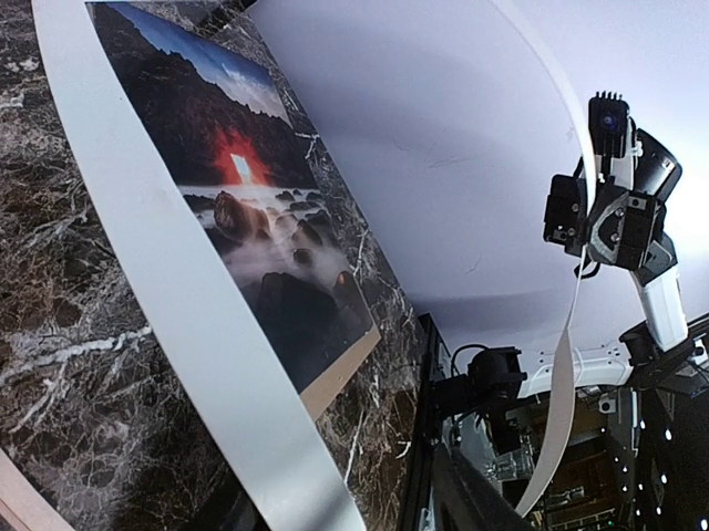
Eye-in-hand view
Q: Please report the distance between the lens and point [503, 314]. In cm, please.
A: 72.7 centimetres
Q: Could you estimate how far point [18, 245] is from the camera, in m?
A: 0.145 metres
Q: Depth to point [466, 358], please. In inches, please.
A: 30.4 inches
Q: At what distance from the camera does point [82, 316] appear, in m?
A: 0.169 metres
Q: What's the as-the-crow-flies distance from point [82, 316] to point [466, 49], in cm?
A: 64.8 centimetres
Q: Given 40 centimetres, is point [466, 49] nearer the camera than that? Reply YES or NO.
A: NO
